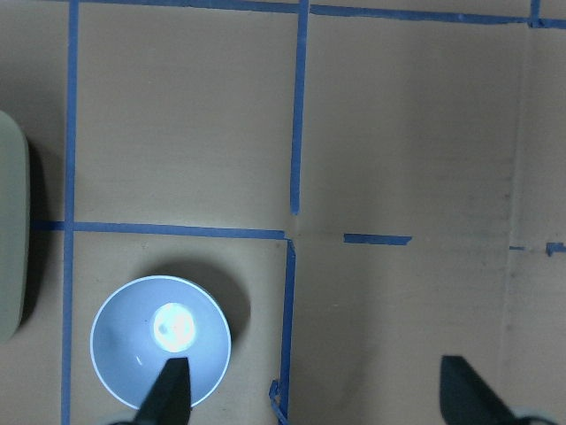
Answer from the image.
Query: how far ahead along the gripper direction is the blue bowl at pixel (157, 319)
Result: 11.0 inches
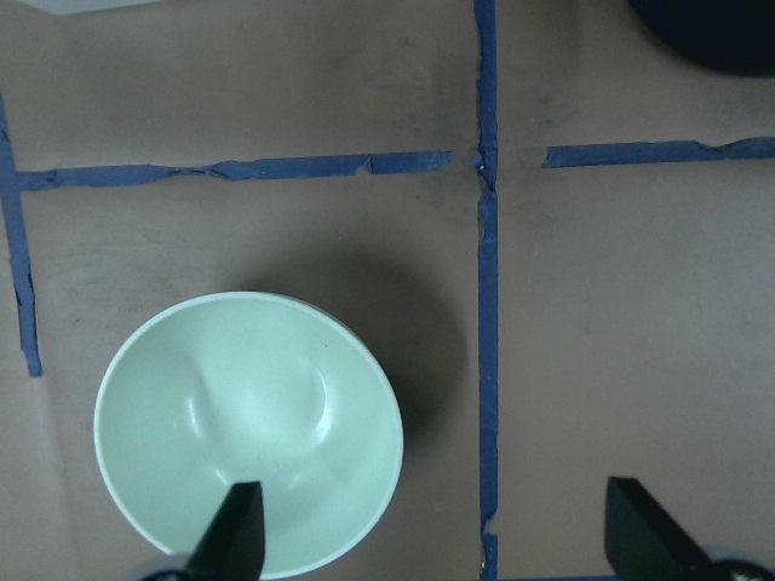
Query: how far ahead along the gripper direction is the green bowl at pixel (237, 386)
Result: 5.2 inches
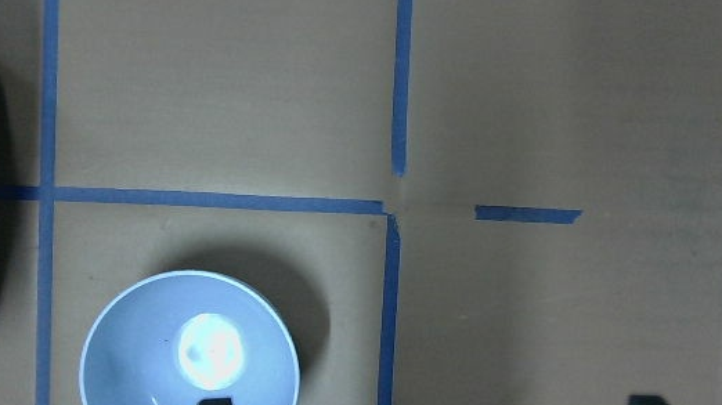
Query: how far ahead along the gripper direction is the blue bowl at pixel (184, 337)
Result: 11.1 inches
